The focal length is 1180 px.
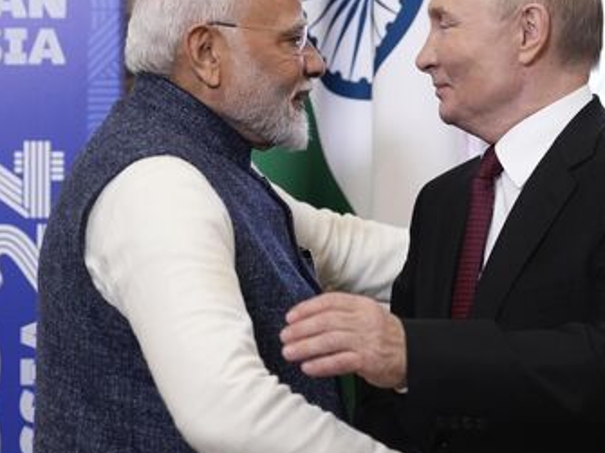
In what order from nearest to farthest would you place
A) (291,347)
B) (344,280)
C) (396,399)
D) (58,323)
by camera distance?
1. (291,347)
2. (58,323)
3. (396,399)
4. (344,280)

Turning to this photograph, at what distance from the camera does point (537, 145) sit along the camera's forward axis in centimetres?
166

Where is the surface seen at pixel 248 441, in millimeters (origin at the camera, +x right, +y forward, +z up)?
(-60, 1316, -239)

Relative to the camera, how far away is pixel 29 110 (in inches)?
95.0

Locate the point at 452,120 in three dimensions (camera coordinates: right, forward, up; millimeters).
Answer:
(227, 1777, 161)

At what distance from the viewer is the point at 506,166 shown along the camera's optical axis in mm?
1662

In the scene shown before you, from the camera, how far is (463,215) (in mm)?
1742

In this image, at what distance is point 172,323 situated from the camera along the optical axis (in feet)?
4.34

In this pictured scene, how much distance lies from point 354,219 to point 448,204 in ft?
1.51

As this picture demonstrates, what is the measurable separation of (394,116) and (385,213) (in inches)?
7.9

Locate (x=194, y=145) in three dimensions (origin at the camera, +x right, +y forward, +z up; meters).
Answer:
(-0.15, 1.60, 0.11)

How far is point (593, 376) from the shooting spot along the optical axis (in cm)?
136

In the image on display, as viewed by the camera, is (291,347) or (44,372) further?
(44,372)

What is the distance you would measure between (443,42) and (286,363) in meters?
0.54

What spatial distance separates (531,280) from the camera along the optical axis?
4.96 ft

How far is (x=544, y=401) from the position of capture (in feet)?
4.46

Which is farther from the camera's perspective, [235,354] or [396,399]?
[396,399]

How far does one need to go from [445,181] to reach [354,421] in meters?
0.42

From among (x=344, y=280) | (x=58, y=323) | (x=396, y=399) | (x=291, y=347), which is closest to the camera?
(x=291, y=347)

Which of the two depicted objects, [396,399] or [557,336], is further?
[396,399]

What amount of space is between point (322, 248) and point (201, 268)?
85 centimetres

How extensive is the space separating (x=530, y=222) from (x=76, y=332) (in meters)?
0.61

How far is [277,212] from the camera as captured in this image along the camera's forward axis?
5.62 feet
